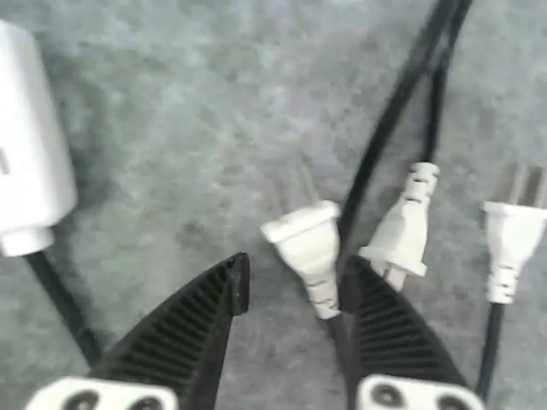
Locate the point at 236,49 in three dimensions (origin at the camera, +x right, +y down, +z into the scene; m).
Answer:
(-0.014, -0.048, 0.120)

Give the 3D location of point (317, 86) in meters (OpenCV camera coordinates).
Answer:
(0.012, -0.040, 0.128)

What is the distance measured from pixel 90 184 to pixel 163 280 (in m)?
0.037

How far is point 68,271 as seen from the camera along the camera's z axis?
11.7 cm

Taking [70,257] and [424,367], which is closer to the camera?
[424,367]

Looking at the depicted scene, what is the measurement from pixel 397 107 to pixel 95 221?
106 millimetres

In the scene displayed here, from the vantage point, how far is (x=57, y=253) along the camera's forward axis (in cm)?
11.5

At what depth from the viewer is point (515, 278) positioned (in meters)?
0.150

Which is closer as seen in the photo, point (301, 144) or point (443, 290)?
point (301, 144)

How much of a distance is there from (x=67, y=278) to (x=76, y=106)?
51 mm

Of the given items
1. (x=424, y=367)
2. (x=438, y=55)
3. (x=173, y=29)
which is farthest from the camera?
(x=438, y=55)

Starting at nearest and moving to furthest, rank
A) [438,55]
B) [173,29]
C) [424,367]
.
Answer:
[424,367]
[173,29]
[438,55]

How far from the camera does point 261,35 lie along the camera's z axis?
0.397 feet

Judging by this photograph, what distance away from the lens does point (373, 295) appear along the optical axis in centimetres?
10.4

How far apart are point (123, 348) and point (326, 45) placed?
10.6 cm

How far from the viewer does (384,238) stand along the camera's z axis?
0.138 meters

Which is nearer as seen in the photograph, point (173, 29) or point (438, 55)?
point (173, 29)

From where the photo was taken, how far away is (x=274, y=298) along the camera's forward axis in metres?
0.135

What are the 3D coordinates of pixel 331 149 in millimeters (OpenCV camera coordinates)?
(17, -19, 133)

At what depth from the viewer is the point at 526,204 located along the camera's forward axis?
14.7 centimetres

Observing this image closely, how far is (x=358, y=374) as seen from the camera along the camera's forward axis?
0.081 meters

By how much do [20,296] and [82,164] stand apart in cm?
4.3

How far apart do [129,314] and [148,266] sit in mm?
17
